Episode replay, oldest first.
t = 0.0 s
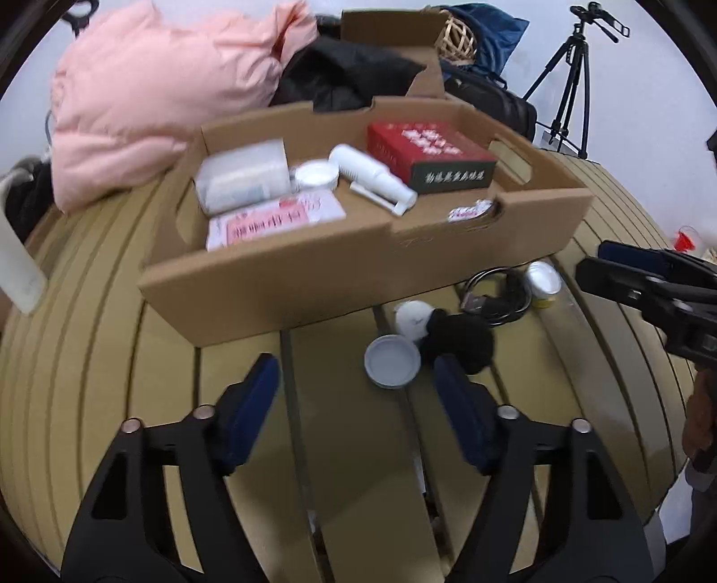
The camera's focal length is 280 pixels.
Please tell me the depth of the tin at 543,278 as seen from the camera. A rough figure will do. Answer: 17 cm.
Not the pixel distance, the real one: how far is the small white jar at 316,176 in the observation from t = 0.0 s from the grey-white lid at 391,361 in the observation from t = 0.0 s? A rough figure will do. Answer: 17 cm.
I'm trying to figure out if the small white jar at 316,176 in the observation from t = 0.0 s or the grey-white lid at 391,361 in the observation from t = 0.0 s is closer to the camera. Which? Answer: The grey-white lid.
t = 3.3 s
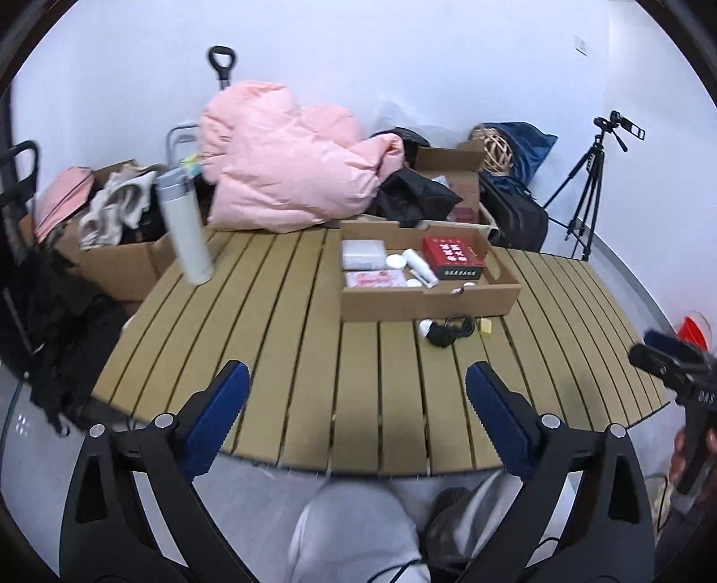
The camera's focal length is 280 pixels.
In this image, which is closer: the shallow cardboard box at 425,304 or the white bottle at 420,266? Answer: The shallow cardboard box.
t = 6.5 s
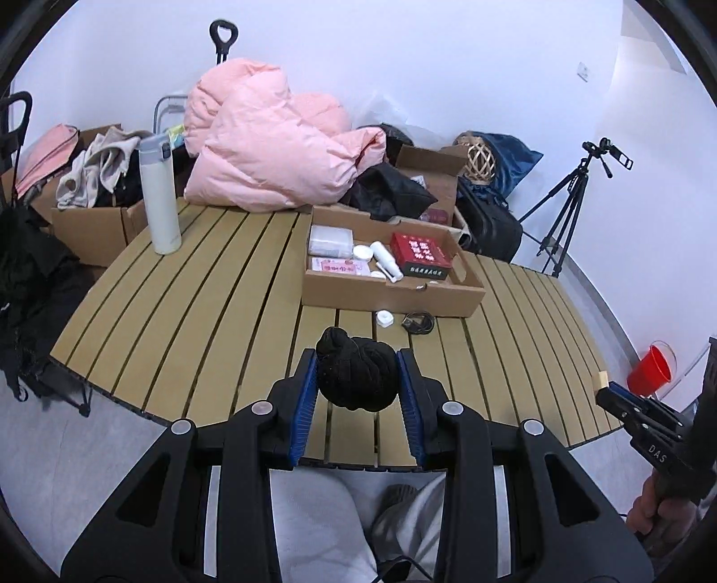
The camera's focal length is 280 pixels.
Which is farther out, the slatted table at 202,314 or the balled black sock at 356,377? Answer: The slatted table.
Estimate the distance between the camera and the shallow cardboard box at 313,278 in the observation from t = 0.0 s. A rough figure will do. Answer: 13 cm.
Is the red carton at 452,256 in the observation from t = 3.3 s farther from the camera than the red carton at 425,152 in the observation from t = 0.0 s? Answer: Yes.
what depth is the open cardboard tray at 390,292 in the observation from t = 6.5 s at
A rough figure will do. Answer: 42 cm.
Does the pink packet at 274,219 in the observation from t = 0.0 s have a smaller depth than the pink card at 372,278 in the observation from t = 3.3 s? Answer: Yes.
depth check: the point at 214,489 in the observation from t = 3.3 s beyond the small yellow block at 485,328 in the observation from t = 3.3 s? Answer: Yes.
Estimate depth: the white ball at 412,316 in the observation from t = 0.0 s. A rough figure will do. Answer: 15 cm.
